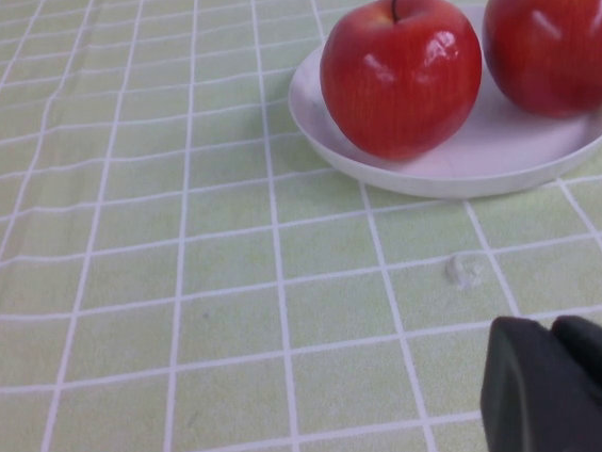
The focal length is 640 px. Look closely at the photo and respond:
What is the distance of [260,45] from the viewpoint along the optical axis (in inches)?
18.76

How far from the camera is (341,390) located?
0.25 meters

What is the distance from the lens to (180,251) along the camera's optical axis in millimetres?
324

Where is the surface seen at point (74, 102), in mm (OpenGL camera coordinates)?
(-156, 85, -446)

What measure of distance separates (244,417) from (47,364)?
3.70 inches

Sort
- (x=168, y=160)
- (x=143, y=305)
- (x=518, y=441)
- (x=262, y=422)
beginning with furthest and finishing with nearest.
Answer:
(x=168, y=160)
(x=143, y=305)
(x=262, y=422)
(x=518, y=441)

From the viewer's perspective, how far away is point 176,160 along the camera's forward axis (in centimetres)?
38.2

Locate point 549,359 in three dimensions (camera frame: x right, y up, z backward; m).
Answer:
(0.035, -0.019, -0.092)

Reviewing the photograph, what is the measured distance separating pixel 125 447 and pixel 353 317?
0.348ft

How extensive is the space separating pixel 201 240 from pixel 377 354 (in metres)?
0.11

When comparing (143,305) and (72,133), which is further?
(72,133)

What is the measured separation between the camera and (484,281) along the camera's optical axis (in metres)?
0.29

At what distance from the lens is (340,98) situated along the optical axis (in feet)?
1.06

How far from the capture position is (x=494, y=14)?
340 millimetres

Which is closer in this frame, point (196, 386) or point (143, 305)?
point (196, 386)

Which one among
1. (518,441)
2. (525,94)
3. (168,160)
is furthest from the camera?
(168,160)

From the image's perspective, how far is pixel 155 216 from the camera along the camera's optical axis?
346mm

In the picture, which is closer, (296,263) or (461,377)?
(461,377)

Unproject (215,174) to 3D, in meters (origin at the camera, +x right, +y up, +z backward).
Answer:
(-0.049, 0.030, -0.368)

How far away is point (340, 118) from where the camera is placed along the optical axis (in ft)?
1.11

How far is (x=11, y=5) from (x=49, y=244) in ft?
1.16

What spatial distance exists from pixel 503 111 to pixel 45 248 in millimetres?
263

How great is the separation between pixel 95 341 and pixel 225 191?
4.35 inches
